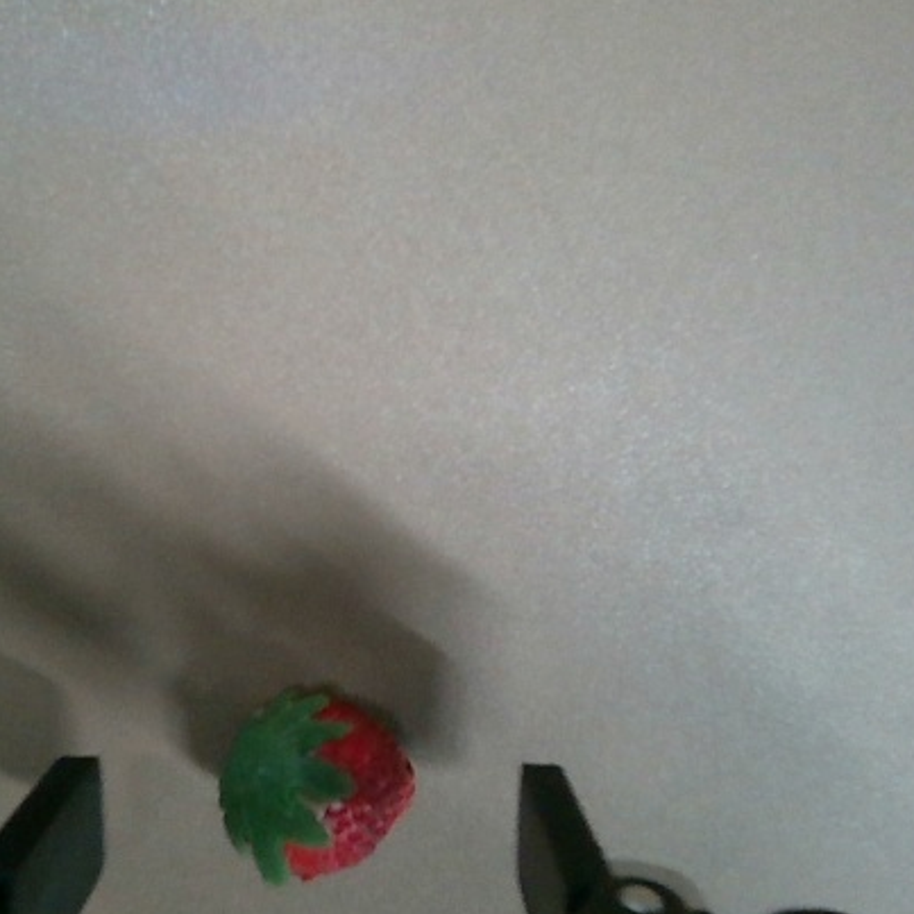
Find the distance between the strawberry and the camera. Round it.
15 cm

